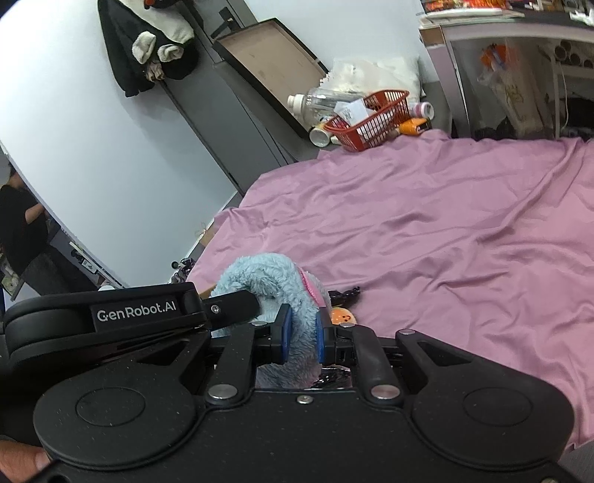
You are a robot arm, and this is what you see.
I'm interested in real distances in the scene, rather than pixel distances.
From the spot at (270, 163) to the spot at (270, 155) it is 6 cm.
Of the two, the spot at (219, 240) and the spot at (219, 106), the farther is the spot at (219, 106).
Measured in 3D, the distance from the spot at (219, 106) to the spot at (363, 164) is 109 cm.
